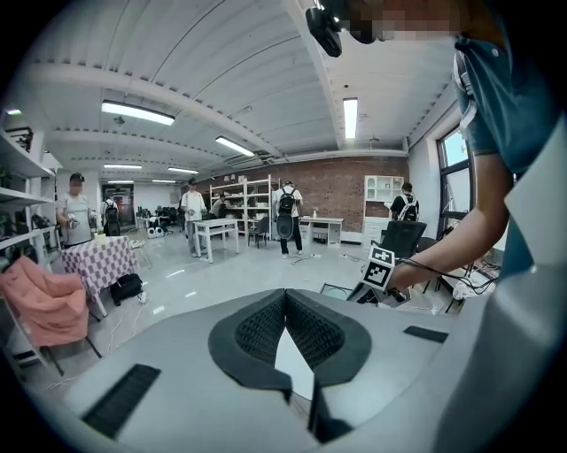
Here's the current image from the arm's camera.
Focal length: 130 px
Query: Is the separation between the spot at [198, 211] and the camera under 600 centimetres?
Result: Yep.
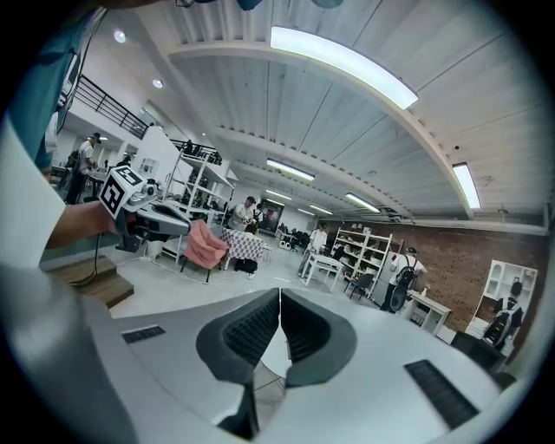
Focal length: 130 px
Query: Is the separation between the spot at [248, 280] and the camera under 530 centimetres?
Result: Yep.
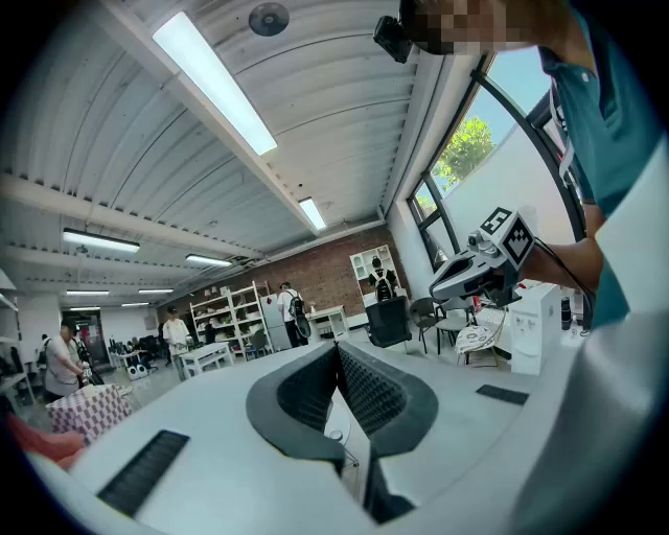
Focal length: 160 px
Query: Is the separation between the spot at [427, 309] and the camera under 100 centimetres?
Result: Nope.
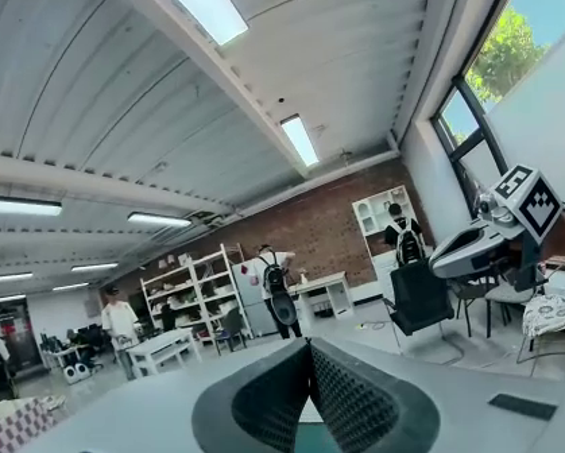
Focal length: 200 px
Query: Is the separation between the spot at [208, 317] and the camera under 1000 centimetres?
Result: Yep.
